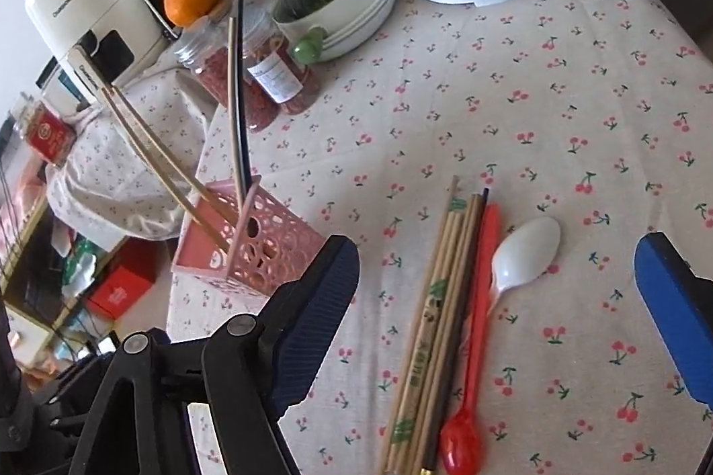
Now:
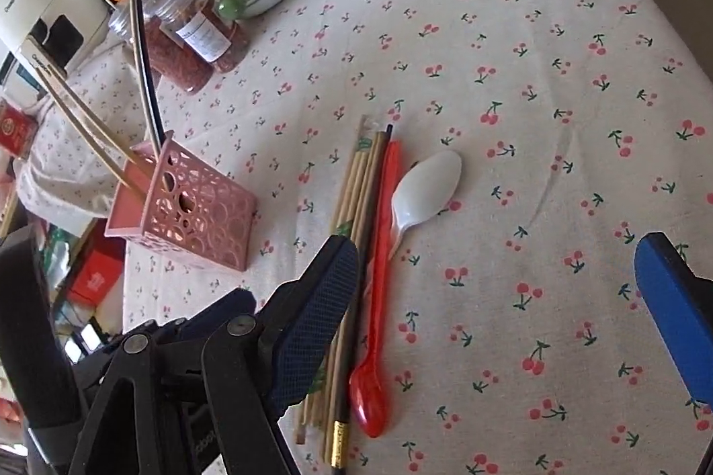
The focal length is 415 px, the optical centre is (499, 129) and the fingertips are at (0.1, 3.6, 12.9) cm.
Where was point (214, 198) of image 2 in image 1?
[295, 246]
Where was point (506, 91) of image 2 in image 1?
[599, 163]
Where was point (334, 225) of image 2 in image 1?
[427, 282]
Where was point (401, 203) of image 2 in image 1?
[501, 266]
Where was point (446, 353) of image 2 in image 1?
[542, 405]
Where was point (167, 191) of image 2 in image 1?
[250, 236]
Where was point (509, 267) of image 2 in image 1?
[605, 326]
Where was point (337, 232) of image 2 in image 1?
[431, 289]
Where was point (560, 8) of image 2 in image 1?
[645, 84]
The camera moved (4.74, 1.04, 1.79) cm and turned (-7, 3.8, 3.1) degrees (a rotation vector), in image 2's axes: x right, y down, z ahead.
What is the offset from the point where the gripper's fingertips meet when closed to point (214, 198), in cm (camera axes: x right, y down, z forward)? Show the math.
Match in image 1: (295, 246)
Lens distortion: too large to triangulate
Estimated depth ≈ 25.1 cm
Right of the camera ≈ -21.0 cm
Down from the camera ≈ 5.1 cm
From the fingertips = (right, down, depth) - fingertips = (-21.0, 5.1, 25.1) - (0.1, 3.6, 12.9) = (-21.1, 1.5, 12.2) cm
If I closed now, would that point be between the fingertips? no
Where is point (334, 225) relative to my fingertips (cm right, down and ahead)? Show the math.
Match in image 1: (427, 282)
Lens distortion: too large to triangulate
Estimated depth ≈ 25.4 cm
Right of the camera ≈ -10.9 cm
Down from the camera ≈ 6.3 cm
From the fingertips = (right, down, depth) - fingertips = (-10.9, 6.3, 25.4) - (0.1, 3.6, 12.9) = (-11.0, 2.7, 12.5) cm
If I closed now, would that point be between the fingertips? no
